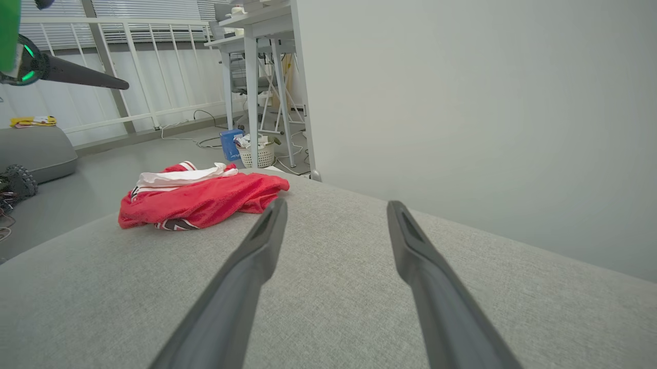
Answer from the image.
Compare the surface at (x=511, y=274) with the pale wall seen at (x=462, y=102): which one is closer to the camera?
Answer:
The surface at (x=511, y=274).
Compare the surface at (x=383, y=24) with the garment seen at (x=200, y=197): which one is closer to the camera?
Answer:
The garment seen at (x=200, y=197).
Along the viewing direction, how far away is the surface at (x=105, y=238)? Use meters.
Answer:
0.36m.
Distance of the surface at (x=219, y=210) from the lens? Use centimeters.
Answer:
34cm.
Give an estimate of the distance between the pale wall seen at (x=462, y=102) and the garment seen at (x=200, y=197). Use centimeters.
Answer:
46cm.
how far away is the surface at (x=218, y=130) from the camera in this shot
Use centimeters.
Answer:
274cm.
